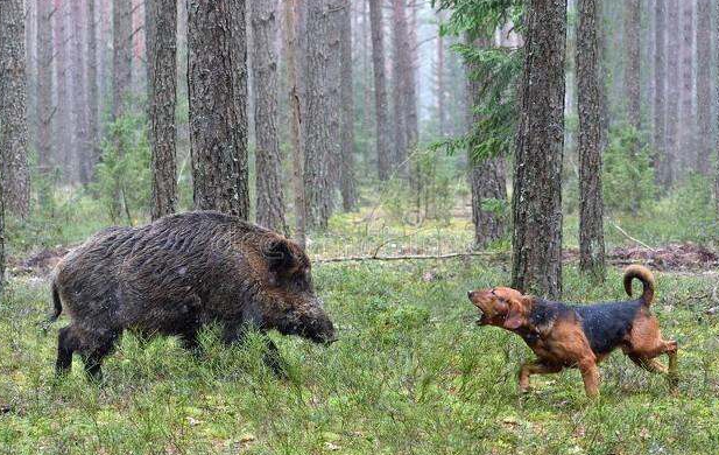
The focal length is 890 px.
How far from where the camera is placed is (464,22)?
12.9 metres

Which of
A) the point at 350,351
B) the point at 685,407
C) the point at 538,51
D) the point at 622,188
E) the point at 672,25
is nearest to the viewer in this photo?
the point at 685,407

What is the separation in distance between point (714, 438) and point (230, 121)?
5997 mm

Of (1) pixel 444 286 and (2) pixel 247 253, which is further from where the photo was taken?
(1) pixel 444 286

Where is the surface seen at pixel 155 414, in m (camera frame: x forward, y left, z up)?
(6.11, 1.39, -1.28)

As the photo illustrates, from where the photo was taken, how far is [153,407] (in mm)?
6298

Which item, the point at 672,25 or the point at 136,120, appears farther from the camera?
the point at 672,25

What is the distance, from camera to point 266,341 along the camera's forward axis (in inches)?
299

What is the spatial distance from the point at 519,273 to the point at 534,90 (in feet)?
6.71

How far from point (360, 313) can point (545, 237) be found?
2225 millimetres

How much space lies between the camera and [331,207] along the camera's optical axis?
26034 mm

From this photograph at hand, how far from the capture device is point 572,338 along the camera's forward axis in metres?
6.59

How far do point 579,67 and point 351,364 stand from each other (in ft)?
22.3

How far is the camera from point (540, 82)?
9780 millimetres

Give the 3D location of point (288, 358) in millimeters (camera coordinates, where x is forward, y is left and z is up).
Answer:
(7168, 570, -1051)

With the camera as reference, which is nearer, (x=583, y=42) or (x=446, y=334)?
(x=446, y=334)

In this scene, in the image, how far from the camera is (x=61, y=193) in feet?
93.4

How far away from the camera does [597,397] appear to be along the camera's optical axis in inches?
249

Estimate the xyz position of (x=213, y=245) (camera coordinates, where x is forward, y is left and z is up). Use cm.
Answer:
(800, 130, -16)

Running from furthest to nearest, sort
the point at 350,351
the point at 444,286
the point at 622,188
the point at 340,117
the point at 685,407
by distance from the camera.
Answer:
the point at 340,117 → the point at 622,188 → the point at 444,286 → the point at 350,351 → the point at 685,407

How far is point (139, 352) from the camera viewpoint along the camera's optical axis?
757 cm

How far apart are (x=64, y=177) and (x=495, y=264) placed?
1475 inches

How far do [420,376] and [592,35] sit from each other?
6892 mm
